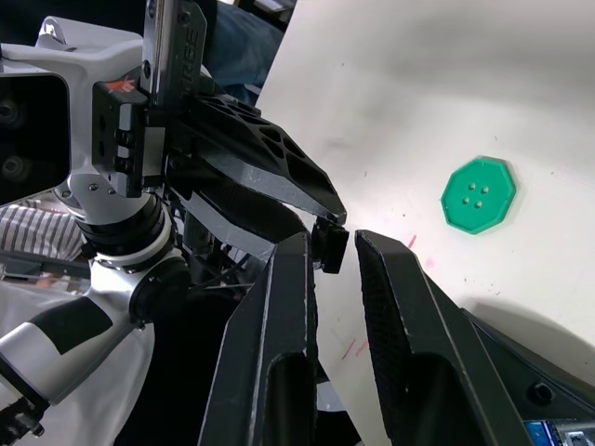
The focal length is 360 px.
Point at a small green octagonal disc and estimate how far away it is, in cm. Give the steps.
Pixel: (480, 190)
Endpoints: (444, 212), (512, 178)
Size in pixels = √((512 − 444)² + (212 − 178)²) = 76 px
Actual size ≈ 4.4 cm
Distance = focal length × actual size / size in pixels = 360 × 4.4 / 76 = 20.8 cm
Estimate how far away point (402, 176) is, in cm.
28.0
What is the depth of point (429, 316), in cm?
6.3
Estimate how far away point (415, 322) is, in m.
0.062
